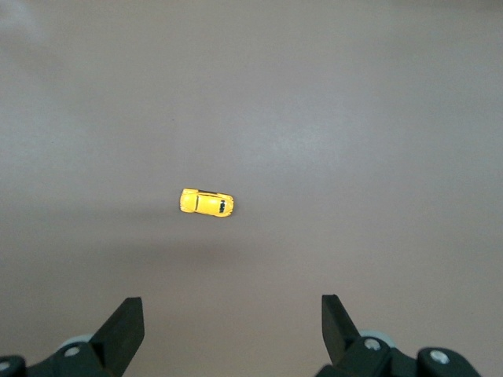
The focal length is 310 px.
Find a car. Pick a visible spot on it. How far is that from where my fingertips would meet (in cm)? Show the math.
Where the fingertips would meet: at (233, 300), depth ≈ 16.4 cm
Car: at (206, 204), depth ≈ 58.5 cm
Forward = object depth − fingertip depth = 58.5 − 16.4 = 42.1 cm
Right of the fingertips ≈ -8.0 cm
Down from the fingertips ≈ -3.1 cm
Straight-line distance = √(forward² + right² + down²) = √(42.1² + (-8.0)² + (-3.1)²) = 43.0 cm
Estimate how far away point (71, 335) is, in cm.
63.0
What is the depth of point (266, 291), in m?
0.64
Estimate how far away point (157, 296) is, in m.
0.63
